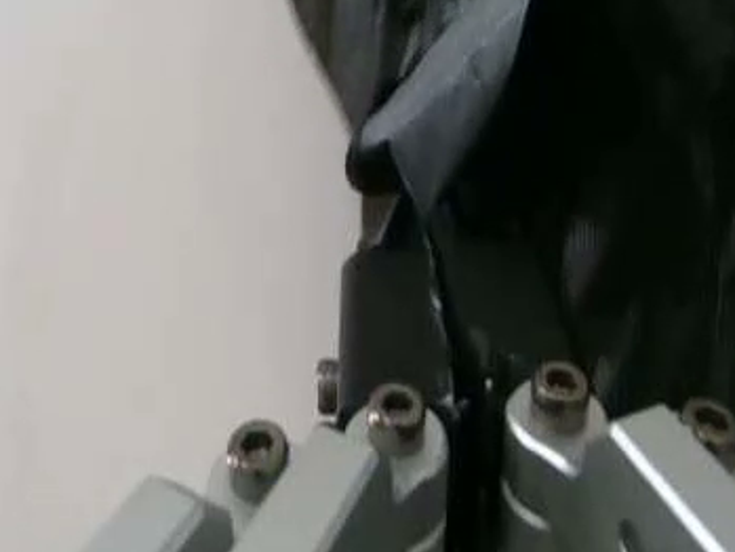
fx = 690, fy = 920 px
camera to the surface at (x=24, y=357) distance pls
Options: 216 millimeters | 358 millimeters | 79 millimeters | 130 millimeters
358 millimeters
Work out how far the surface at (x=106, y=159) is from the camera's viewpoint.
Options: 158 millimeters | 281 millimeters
281 millimeters
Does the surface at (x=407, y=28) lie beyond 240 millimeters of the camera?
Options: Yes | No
No
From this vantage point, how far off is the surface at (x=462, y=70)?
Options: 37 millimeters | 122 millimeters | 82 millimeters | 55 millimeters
122 millimeters
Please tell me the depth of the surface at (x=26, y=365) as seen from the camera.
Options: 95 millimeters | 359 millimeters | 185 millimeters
359 millimeters
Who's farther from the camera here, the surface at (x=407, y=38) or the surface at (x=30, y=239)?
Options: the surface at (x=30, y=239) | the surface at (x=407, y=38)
the surface at (x=30, y=239)
